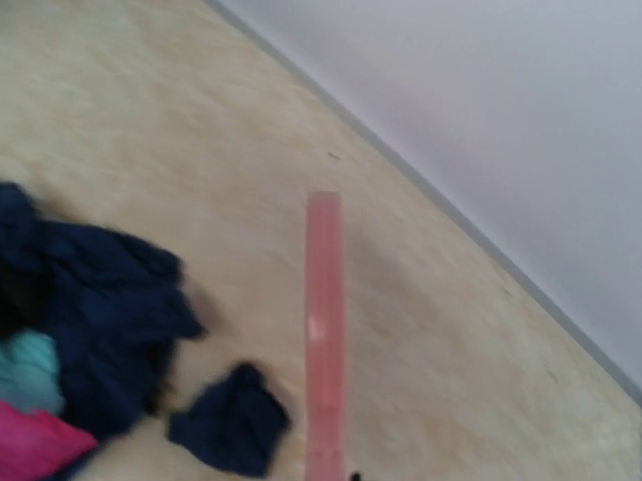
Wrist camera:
[request] What distance is the spot at pixel (500, 78) from the camera at in centimeters?
[reply] 35 centimetres
[request] Which has the larger distance to the camera, the spot at pixel (297, 338) or the spot at pixel (493, 313)?
[reply] The spot at pixel (493, 313)
[request] Checking: how far is the spot at pixel (496, 369) from my camera right now in centimeters?
[reply] 35 centimetres
[request] Roughly how far is the spot at pixel (500, 78) from the spot at pixel (359, 251) in the actual scene in centimeters?
[reply] 16 centimetres
[request] Please tell me the depth of the spot at pixel (553, 464) as seen from the camera. Use centimeters.
[reply] 33 centimetres
[request] Depth estimate for the spot at pixel (359, 251), please. Use centimeters.
[reply] 33 centimetres
[request] the depth at the spot at pixel (85, 452) in centimeters?
[reply] 18 centimetres
[request] If I drew a straight line from the spot at pixel (493, 313) to the spot at pixel (85, 452), how long would it be in centimeters?
[reply] 29 centimetres
